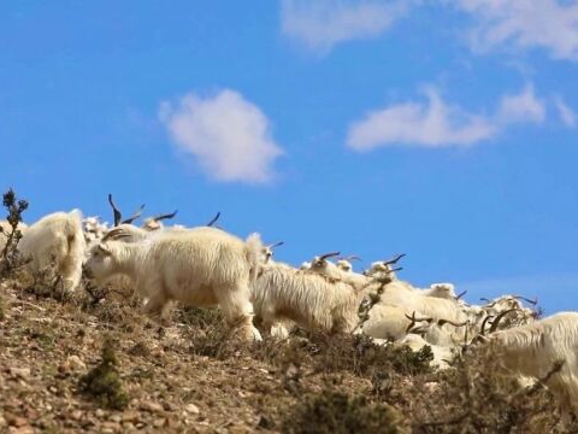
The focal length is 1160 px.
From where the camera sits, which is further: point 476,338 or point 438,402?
point 476,338

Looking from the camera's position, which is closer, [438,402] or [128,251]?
[438,402]

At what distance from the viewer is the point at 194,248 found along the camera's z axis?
1600 centimetres

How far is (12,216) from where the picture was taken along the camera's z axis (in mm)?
14070

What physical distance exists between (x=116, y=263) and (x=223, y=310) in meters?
2.51

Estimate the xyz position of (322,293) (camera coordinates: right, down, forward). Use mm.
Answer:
(496, 1146, 17367)

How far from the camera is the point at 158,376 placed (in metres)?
10.6

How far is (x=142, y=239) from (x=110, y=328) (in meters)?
5.78

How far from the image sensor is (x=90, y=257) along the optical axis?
17.9 meters

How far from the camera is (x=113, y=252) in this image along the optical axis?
57.6ft

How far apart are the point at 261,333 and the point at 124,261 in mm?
2330

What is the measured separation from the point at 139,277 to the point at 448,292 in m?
11.0

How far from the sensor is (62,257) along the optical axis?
58.1 feet

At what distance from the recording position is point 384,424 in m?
8.53

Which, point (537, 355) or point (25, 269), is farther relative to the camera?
point (25, 269)

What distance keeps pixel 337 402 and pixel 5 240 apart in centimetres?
1094

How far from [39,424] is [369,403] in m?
2.91

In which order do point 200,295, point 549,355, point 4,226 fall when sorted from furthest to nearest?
point 4,226 > point 200,295 > point 549,355

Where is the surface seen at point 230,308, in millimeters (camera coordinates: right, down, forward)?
(-789, 1228, 15632)

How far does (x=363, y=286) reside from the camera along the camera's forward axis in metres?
17.7

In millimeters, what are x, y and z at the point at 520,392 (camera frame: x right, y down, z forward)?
(1827, 1381, 9155)

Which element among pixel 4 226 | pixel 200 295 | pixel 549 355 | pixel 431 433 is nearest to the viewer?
pixel 431 433

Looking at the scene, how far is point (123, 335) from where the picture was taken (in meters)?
12.1
